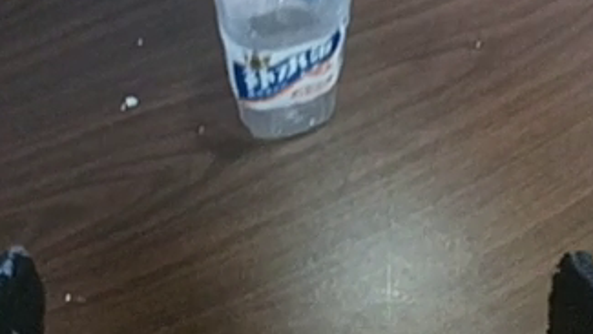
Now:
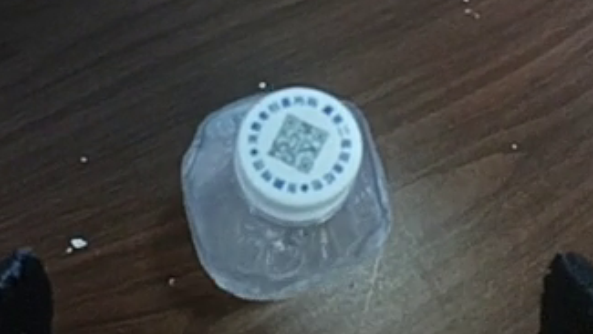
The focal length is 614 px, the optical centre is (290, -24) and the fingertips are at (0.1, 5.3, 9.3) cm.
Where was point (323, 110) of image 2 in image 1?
out of view
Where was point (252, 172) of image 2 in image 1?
out of view
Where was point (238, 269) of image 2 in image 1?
[248, 20]
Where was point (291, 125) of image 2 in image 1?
out of view
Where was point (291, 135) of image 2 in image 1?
out of view
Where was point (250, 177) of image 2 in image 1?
out of view
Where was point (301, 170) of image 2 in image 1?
out of view
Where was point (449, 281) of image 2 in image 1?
[421, 142]
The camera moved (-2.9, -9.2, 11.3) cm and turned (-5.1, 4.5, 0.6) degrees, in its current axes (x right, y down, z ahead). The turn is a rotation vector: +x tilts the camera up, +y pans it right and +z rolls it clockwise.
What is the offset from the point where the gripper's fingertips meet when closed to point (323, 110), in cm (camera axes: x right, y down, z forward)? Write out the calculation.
Match in image 1: out of view, so can't triangulate
Depth by eye ≈ 14.3 cm
Right of the camera = (x − centre x) × depth / focal length = (323 − 290) × 14.3 / 614 = 0.8 cm
Down from the camera = (y − centre y) × depth / focal length = (110 − (-24)) × 14.3 / 614 = 3.1 cm
Offset = (right, down, depth) − fingertips = (0.8, 3.1, 14.3) − (0.1, 5.3, 9.3) = (0.7, -2.2, 5.0) cm
If I closed now, would that point be between the fingertips? no
